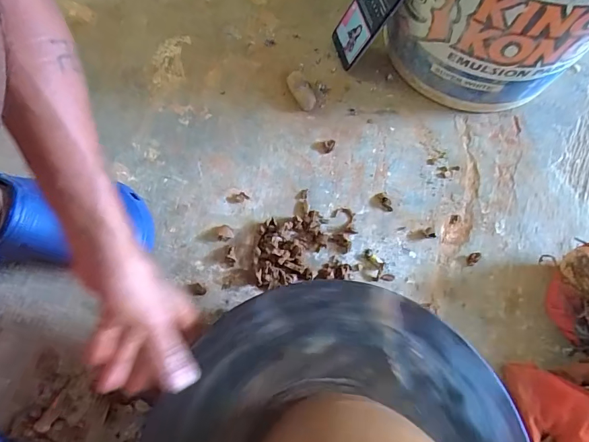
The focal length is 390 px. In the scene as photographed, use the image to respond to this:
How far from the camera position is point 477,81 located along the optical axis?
494 millimetres

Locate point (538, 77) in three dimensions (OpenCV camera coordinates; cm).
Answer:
(30.8, -18.3, 48.5)

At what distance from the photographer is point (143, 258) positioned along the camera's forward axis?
337 mm

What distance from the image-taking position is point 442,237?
0.514 metres

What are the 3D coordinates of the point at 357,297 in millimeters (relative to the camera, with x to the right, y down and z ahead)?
(62, 75, 393)

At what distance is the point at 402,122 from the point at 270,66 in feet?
0.704

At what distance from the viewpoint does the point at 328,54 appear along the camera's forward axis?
580 mm

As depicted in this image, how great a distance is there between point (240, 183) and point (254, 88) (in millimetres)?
149

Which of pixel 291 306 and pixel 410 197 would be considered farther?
pixel 410 197

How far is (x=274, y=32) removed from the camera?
23.10 inches

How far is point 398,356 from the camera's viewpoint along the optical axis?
37.8 cm

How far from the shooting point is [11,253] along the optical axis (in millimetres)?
451

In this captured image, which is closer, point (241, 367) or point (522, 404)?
point (241, 367)

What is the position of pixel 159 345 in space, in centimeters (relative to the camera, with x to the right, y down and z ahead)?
(-11.3, 10.3, 32.9)

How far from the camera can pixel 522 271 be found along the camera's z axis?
0.496 metres

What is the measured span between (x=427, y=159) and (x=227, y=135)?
0.281 metres

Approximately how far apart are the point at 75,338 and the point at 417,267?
1.383ft

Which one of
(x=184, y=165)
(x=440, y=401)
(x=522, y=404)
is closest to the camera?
(x=440, y=401)

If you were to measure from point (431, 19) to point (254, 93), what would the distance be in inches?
9.92

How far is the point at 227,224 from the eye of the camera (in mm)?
504

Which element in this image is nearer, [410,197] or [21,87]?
[21,87]

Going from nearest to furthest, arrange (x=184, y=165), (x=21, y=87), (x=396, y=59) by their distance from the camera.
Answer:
(x=21, y=87)
(x=184, y=165)
(x=396, y=59)

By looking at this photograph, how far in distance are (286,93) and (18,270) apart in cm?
41.9
